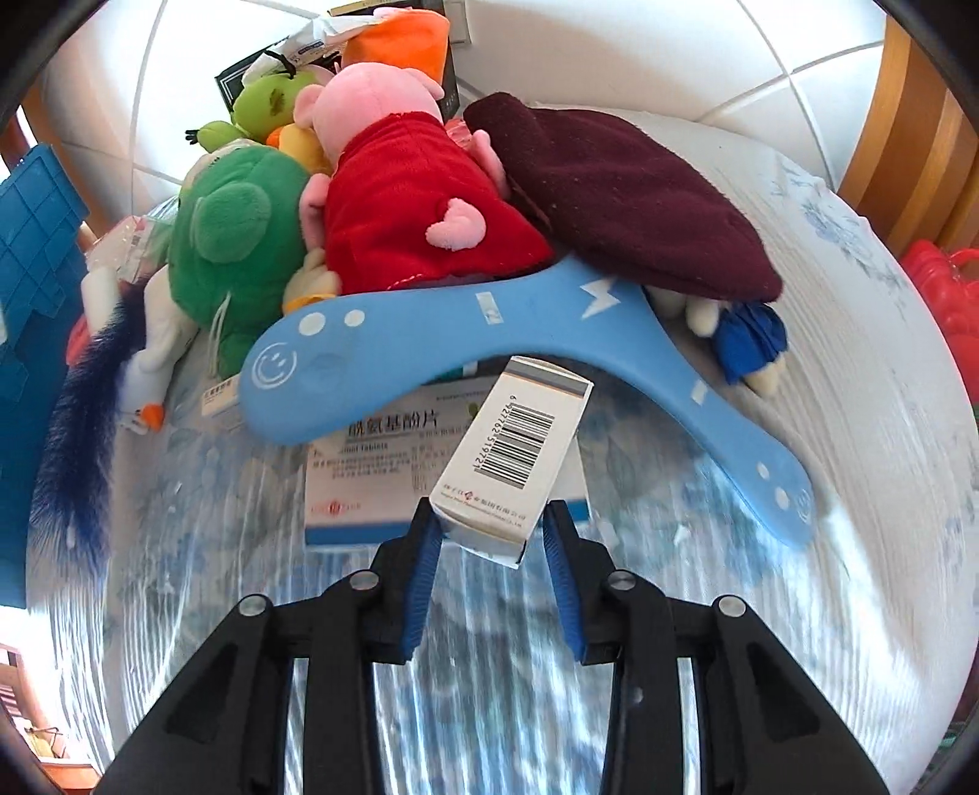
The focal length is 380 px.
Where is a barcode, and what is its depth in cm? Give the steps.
Location: (508, 462)
Edges: (495, 434), (538, 454)
Apparent span = √((538 − 495)² + (454 − 434)²) = 47 px
Actual span ≈ 1.4 cm
Distance = focal length × actual span ÷ apparent span = 380 × 1.4 ÷ 47 = 11.3 cm
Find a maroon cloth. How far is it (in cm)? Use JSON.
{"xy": [617, 197], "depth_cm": 15.5}
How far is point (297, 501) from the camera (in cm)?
17.1
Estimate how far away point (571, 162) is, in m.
0.16
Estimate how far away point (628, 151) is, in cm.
17.6
